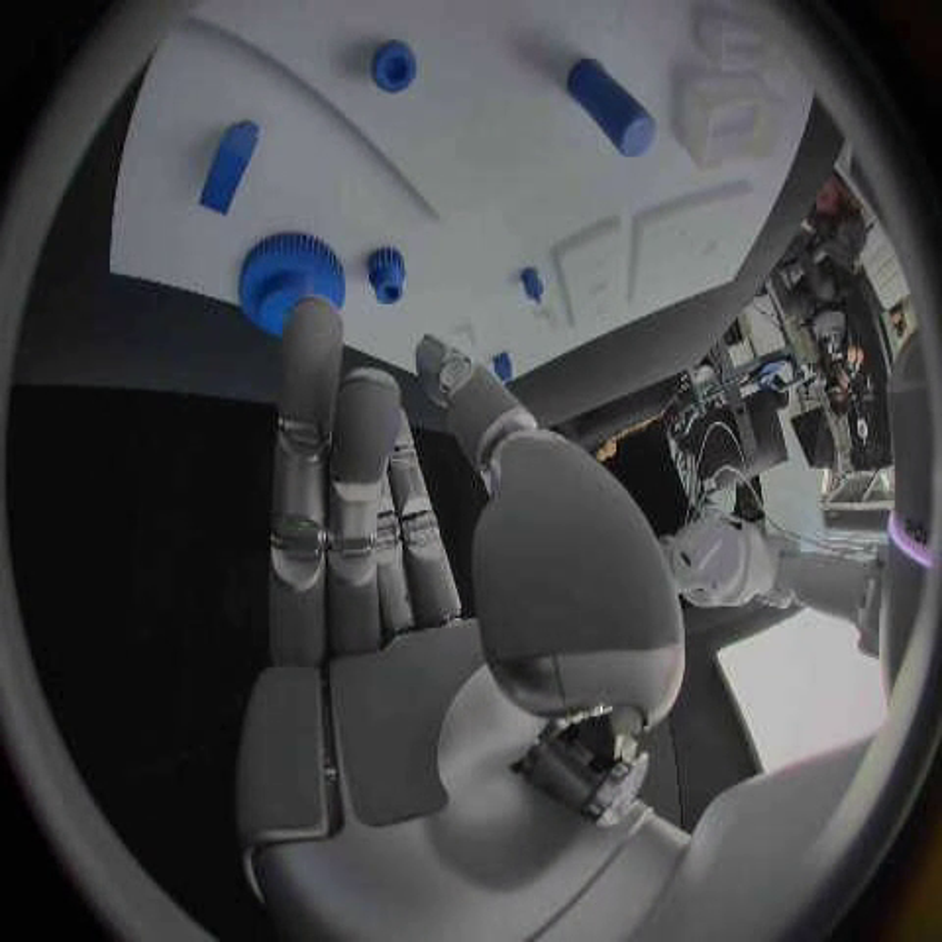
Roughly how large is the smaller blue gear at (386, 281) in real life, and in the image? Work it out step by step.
Physical size: about 2.6 cm
Edge pixels: (386, 248), (386, 303)
Size in the image = 303 - 248 = 55 px
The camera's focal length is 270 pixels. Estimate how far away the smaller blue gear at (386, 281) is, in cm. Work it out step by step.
Distance = focal length * physical size / size in the image = 270 * 2.6 / 55 = 12.8 cm
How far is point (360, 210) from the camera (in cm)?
10.0
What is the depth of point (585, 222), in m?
0.133
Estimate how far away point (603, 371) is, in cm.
42.9
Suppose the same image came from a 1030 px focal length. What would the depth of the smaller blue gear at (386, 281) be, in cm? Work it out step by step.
Distance = focal length * physical size / size in the image = 1030 * 2.6 / 55 = 48.7 cm
